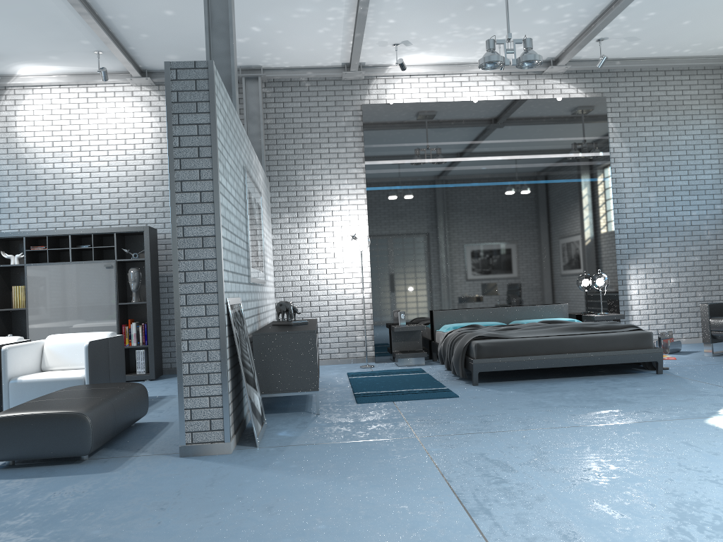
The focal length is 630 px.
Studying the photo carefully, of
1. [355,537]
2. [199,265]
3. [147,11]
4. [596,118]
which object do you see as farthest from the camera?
[596,118]

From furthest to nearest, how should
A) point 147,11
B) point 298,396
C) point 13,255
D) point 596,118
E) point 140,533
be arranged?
point 596,118 → point 13,255 → point 147,11 → point 298,396 → point 140,533

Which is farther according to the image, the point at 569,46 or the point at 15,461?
the point at 569,46

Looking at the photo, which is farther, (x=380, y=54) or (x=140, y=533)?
(x=380, y=54)

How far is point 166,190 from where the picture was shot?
27.6ft

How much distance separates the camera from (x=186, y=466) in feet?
12.1

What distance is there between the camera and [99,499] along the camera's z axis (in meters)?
3.14

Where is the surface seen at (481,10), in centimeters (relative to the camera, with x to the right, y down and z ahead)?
(133, -288, 690)

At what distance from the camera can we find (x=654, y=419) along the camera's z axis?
4267 millimetres

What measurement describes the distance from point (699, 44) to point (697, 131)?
1235 millimetres

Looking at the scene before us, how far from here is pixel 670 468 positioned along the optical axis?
10.4ft

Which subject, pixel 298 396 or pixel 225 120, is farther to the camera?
pixel 298 396

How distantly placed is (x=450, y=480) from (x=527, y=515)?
1.93 ft

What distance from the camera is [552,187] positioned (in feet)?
28.2

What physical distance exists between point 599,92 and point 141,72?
20.6 feet

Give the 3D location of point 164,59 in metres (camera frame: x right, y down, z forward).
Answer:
(-2.47, -2.65, 7.85)

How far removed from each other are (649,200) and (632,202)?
260 mm

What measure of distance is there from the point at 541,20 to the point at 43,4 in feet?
17.6

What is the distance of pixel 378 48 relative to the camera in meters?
7.84

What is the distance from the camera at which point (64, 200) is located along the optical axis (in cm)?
831

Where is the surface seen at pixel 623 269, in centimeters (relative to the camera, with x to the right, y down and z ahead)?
(368, -1, 878)

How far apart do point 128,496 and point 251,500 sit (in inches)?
26.3

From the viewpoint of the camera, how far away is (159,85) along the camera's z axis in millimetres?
8447
